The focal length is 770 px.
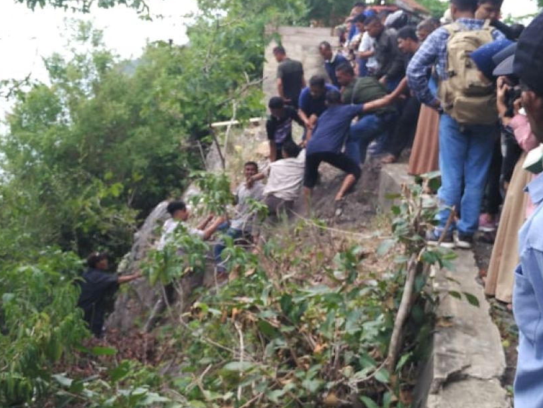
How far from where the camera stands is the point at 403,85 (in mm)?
7828

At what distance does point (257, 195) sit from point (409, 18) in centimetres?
357

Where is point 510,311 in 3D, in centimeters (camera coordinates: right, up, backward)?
(143, -64, -464)

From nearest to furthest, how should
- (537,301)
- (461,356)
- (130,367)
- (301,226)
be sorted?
(537,301) → (461,356) → (130,367) → (301,226)

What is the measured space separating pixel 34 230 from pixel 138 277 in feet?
12.3

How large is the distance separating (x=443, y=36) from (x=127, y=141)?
995 cm

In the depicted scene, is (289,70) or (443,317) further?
(289,70)

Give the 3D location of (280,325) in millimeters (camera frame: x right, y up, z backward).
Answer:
(52, -705, -4471)

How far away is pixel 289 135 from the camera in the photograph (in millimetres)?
9453

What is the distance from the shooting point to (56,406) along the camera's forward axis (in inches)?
199

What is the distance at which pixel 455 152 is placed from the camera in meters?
5.45

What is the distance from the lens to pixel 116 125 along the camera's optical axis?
1500 centimetres

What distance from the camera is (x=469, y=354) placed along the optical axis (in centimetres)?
396

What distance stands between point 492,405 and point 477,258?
214 centimetres

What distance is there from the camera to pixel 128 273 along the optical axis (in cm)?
1180

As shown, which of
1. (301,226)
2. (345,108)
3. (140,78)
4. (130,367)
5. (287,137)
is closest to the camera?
(130,367)

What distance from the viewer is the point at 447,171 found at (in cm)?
550

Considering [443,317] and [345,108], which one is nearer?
[443,317]

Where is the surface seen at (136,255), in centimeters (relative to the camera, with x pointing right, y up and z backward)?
(-216, -82, -1230)

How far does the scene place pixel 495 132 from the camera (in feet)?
18.1

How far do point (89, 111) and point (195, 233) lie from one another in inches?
303

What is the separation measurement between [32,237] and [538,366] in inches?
478
